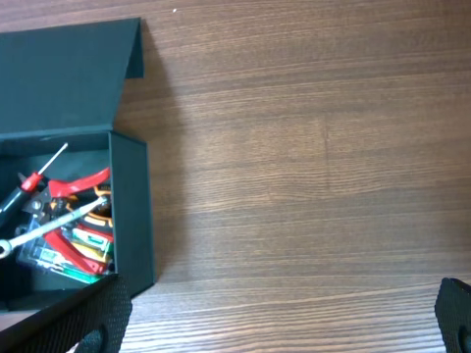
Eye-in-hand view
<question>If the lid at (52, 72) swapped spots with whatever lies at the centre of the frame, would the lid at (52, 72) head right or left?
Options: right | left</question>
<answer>right</answer>
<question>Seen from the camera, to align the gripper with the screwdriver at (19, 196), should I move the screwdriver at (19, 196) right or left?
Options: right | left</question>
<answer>right</answer>
